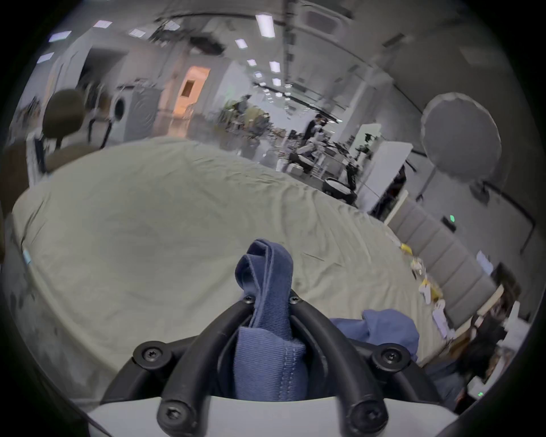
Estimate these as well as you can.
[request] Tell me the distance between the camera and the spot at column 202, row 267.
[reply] Approx. 28.8 cm.
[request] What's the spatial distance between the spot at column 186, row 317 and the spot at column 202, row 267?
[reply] Approx. 10.8 cm.
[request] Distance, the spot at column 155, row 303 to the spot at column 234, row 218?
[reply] Approx. 30.8 cm.
